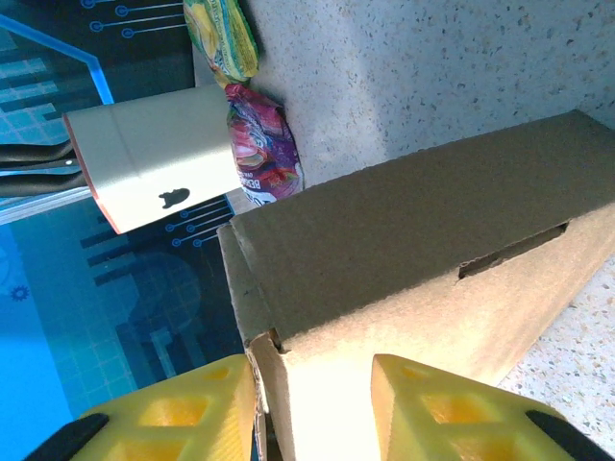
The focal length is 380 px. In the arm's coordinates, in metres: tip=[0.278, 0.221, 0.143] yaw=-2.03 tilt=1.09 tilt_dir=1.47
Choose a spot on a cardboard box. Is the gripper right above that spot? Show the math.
Cardboard box: pixel (438, 256)
Going straight down, the gripper lands at: (334, 363)
Gap right in the picture ≈ -0.003 m
Gap up in the picture ≈ 0.020 m
Picture right, in the arm's axes = (cos(yaw), sin(yaw)) = (cos(-2.03), sin(-2.03)) = (-0.443, -0.896)
Picture up, in the arm's axes = (-sin(yaw), cos(yaw)) = (0.896, -0.443)
Move = gap right × picture right + gap up × picture up = -0.003 × (-0.443, -0.896) + 0.020 × (0.896, -0.443) = (0.019, -0.006) m
Goal = tip + move = (0.278, 0.221) + (0.019, -0.006) = (0.297, 0.215) m
Distance to move = √(0.019² + (-0.006)²) = 0.01992 m
Lined up (within 0.02 m)? 0.01992 < 0.02, so yes
